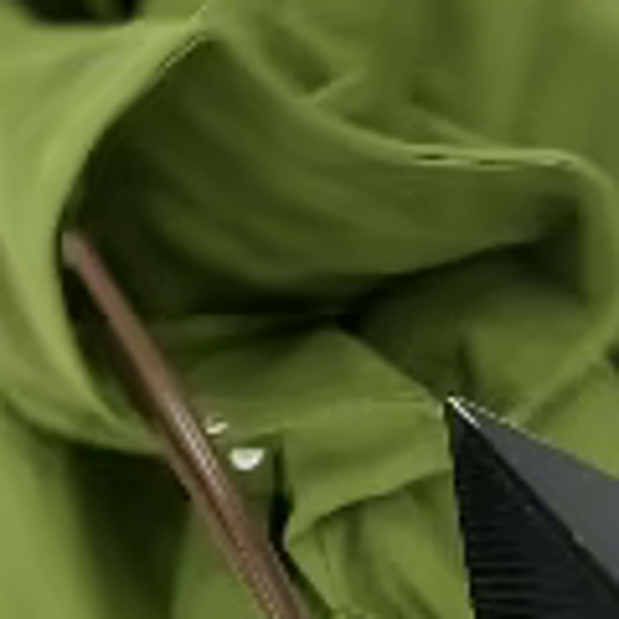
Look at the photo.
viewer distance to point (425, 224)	331 mm
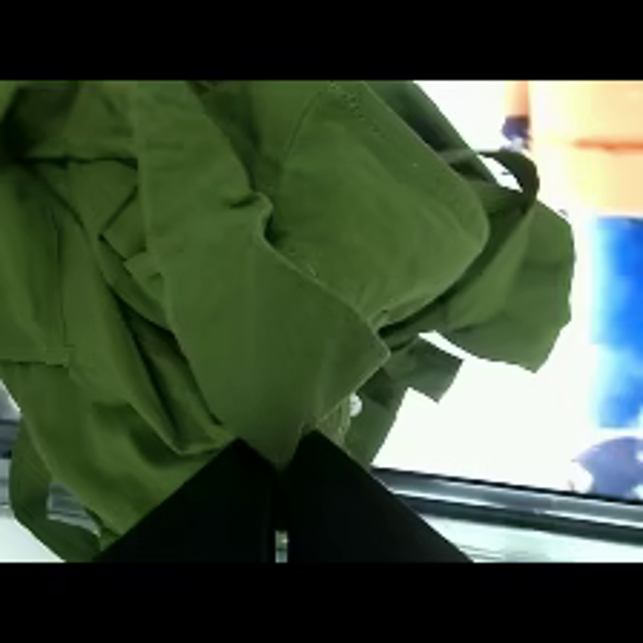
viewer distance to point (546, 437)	393 mm
